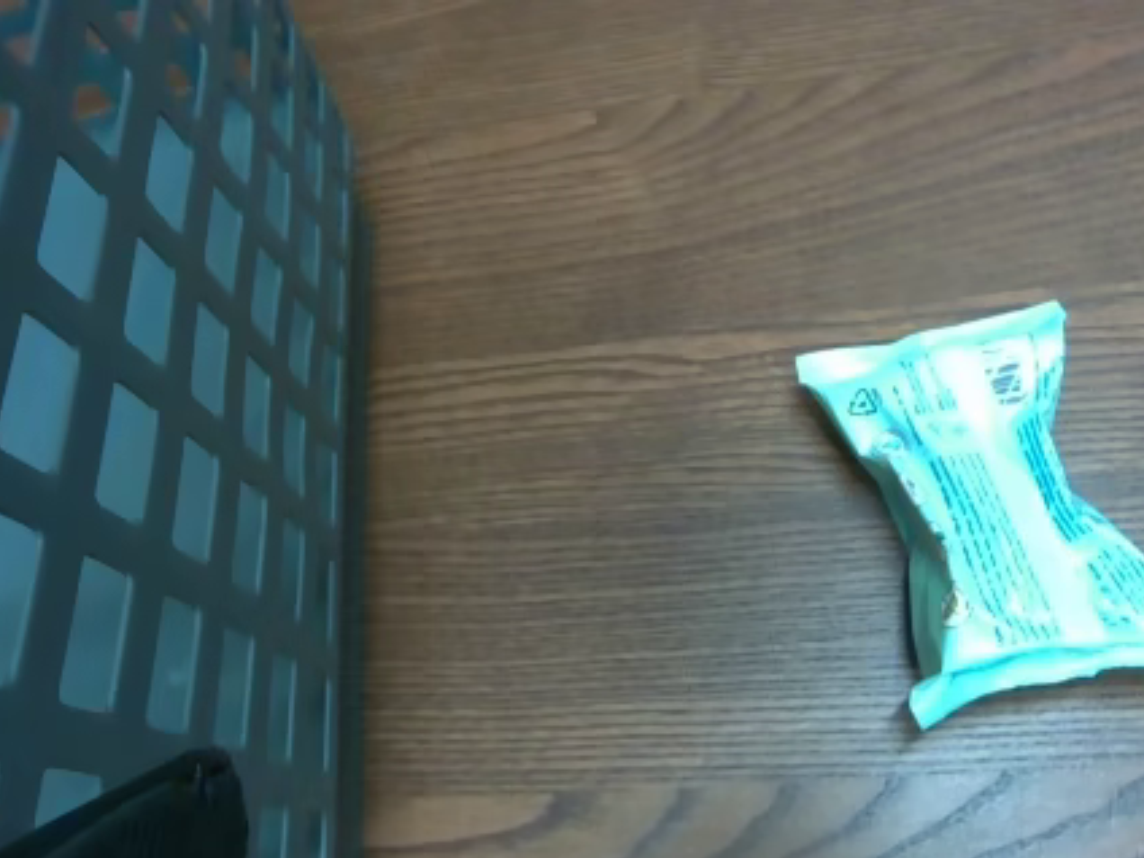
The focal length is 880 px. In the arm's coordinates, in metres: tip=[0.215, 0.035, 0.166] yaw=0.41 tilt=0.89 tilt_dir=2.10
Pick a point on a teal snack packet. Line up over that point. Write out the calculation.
Teal snack packet: pixel (1045, 605)
Where the gripper would land: (768, 851)
Offset right in the image ≈ 0.079 m
Offset up in the image ≈ 0.061 m
Image right, in the arm's axes = (cos(yaw), sin(yaw)) = (cos(0.41), sin(0.41)) = (0.917, 0.399)
Image up, in the arm's axes = (-sin(yaw), cos(yaw)) = (-0.399, 0.917)
Move = offset right × image right + offset up × image up = 0.079 × (0.917, 0.399) + 0.061 × (-0.399, 0.917) = (0.048, 0.087) m
New position = tip + move = (0.215, 0.035) + (0.048, 0.087) = (0.263, 0.122) m
Length of the move = √(0.048² + 0.087²) = 0.099 m
Already lined up (within 0.02 m)? 0.099 ≥ 0.02, so no
